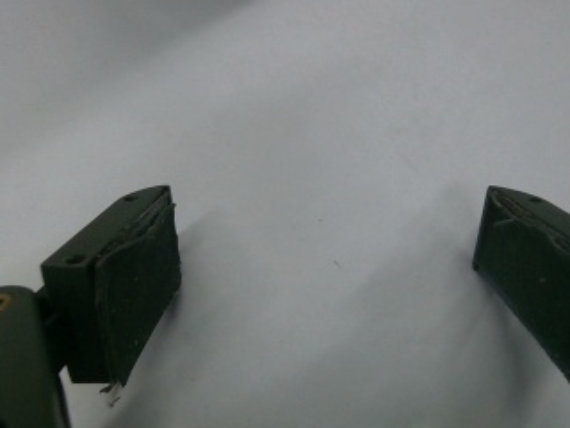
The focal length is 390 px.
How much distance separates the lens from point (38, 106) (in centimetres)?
13.2

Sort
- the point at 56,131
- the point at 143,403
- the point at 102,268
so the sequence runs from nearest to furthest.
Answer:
1. the point at 102,268
2. the point at 143,403
3. the point at 56,131

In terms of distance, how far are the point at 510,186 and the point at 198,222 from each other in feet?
0.306

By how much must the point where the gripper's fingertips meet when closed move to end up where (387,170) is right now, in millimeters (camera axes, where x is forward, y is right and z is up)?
(6, 16, 15)

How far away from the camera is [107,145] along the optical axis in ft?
0.407

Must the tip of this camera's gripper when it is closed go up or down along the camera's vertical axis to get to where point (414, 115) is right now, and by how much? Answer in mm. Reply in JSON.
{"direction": "up", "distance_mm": 35}

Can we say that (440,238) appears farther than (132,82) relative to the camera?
No

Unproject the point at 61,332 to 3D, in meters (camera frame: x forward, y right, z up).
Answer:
(0.063, -0.036, -0.019)

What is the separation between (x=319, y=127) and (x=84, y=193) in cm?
7.4

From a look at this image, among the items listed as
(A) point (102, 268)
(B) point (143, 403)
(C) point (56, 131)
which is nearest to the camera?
(A) point (102, 268)

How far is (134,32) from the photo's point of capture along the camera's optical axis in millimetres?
146

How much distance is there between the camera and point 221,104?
13.0 centimetres

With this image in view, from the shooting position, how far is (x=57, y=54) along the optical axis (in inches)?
5.59

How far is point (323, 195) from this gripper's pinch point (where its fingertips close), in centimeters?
0.9

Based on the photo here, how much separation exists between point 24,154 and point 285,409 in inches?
4.29

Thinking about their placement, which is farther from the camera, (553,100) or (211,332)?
(553,100)

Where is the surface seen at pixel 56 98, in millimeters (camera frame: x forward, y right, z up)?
(133, -77, 39)

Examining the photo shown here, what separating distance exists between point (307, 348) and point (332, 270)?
0.021 m

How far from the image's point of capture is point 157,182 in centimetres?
11.8

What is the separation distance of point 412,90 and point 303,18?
2.02 inches

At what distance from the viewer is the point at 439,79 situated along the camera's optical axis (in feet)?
0.434

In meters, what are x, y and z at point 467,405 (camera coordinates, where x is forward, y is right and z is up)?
(0.089, 0.043, -0.045)

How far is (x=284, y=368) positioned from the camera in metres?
0.094

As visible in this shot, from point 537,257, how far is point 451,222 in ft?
0.121

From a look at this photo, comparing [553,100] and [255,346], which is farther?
[553,100]

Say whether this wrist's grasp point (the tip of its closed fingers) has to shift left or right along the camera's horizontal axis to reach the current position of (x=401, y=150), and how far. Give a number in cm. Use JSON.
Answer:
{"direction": "right", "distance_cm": 2.2}

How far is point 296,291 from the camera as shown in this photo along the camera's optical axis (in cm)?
10.2
